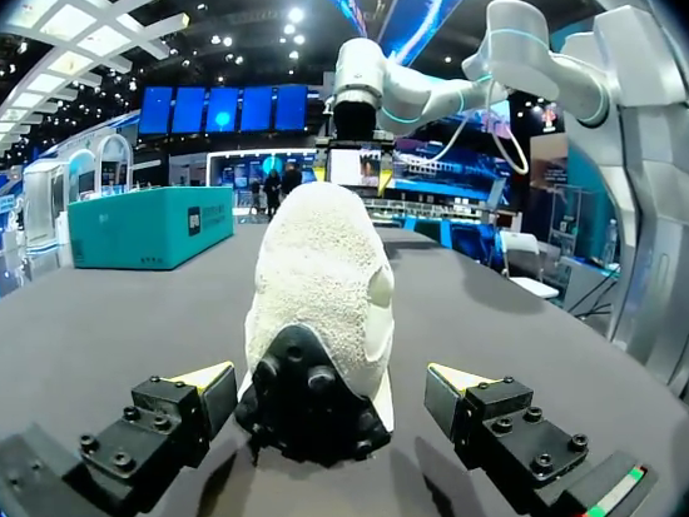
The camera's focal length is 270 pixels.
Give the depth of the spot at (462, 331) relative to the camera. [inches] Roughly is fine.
~10 in.

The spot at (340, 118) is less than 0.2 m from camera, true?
Nope.

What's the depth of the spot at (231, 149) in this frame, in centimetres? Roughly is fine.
~465 cm.

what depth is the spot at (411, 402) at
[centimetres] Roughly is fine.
~15 cm.

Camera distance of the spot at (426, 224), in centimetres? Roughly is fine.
~238 cm.

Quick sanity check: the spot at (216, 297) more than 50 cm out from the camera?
Nope.

